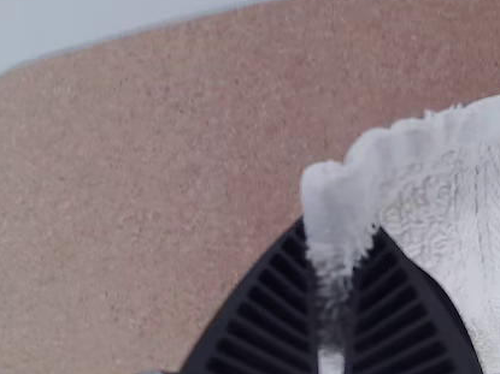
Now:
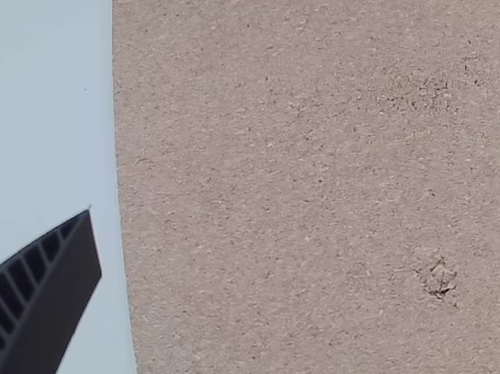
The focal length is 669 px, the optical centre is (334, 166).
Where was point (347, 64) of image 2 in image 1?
[185, 283]
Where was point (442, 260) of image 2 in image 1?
out of view
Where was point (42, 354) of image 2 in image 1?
on the gripper
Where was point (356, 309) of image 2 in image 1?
out of view
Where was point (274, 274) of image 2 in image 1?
out of view
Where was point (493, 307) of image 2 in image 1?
out of view
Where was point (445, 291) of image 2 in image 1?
out of view
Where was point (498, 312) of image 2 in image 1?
out of view
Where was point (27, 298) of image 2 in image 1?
on the gripper
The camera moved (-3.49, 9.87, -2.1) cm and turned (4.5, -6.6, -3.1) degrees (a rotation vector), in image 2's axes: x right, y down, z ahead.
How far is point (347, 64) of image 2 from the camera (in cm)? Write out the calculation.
In image 1: (185, 283)
Lens distortion: too large to triangulate
Depth by eye ≈ 25.7 cm
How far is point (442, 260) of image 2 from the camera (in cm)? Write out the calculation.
In image 1: out of view, so can't triangulate
Depth by eye ≈ 23.6 cm
